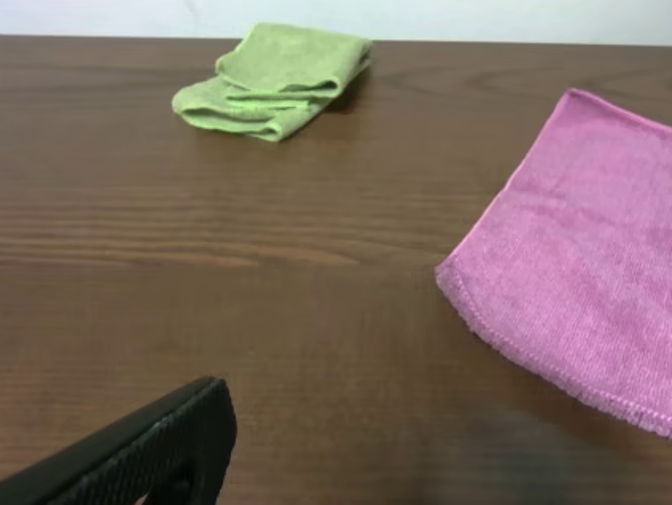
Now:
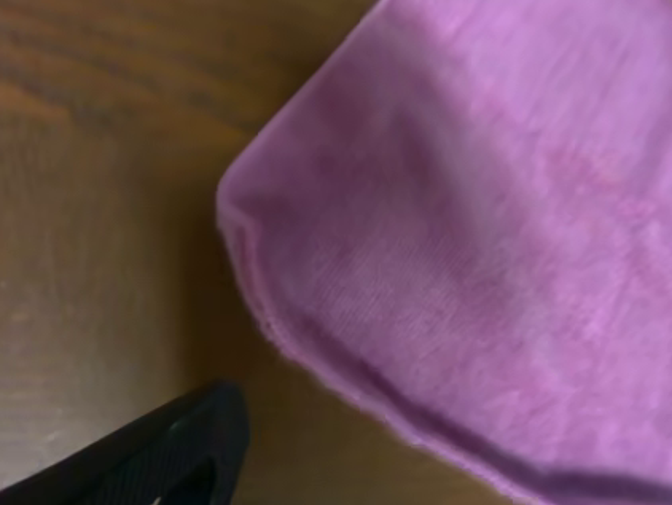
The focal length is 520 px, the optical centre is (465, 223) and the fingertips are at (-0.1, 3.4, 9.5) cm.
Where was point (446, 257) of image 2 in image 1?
[588, 297]
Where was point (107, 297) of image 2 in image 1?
[383, 339]
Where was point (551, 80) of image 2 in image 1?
[632, 196]
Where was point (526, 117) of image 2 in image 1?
[621, 217]
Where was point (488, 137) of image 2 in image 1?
[596, 231]
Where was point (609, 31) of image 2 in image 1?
[666, 164]
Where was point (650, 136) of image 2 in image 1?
out of view
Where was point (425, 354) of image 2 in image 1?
[591, 357]
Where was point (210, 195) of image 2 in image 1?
[433, 284]
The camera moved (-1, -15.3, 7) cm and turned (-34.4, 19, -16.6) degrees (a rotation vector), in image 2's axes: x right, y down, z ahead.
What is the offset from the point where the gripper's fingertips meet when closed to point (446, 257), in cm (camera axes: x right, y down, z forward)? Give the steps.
Same point in image 1: (588, 297)
Lens distortion: small
Corrected for the turn = (588, 297) rotated by (34.4, -19, 16.6) degrees = (434, -21)
Disparity in y = -21 - 257 = -278 px
Pixels from centre = -21 - 223 = -244 px
Depth = (focal length · move down - pixels from centre · move ahead) / disparity = (520 · (-15.3) - (-244) · 7) / (-278) = (-7956 - (-1708)) / (-278) = -6248 / (-278) = 22.5 cm
Right of the camera = (x - centre x) · depth / focal length = (446 - 465) · 22.5 / 520 = -0.8 cm
Down from the camera = (y - centre y) · depth / focal length = (257 - 223) · 22.5 / 520 = 1.5 cm
Offset = (right, down, depth) - fingertips = (-0.8, 1.5, 22.5) - (-0.1, 3.4, 9.5) = (-0.7, -1.9, 13.0) cm
Between the fingers? no
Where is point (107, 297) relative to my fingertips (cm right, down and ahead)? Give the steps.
Same point in image 1: (383, 339)
Lens distortion: small
Corrected for the turn = (383, 339) rotated by (34.4, -19, 16.6) degrees = (187, -56)
Disparity in y = -56 - 297 = -353 px
Pixels from centre = -56 - 223 = -279 px
Depth = (focal length · move down - pixels from centre · move ahead) / disparity = (520 · (-15.3) - (-279) · 7) / (-353) = (-7956 - (-1953)) / (-353) = -6003 / (-353) = 17.0 cm
Right of the camera ≈ -11.9 cm
Down from the camera ≈ 2.4 cm
Offset = (right, down, depth) - fingertips = (-11.9, 2.4, 17.0) - (-0.1, 3.4, 9.5) = (-11.8, -1.0, 7.5) cm
Between the fingers? no
